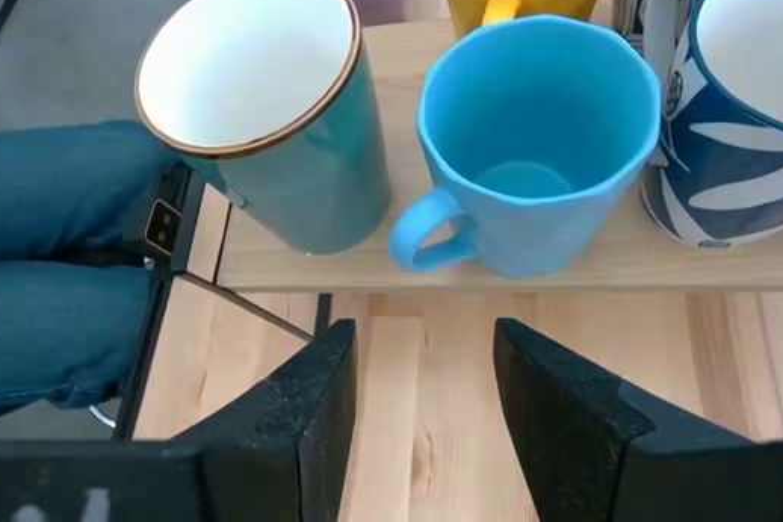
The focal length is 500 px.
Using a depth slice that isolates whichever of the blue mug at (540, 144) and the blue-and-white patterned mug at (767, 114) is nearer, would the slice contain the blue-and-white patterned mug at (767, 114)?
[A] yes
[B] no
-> A
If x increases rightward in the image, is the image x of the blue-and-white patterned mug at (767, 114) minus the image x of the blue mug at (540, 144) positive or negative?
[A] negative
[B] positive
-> B
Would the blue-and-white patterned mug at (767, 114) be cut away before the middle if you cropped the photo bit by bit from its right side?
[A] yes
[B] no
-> A
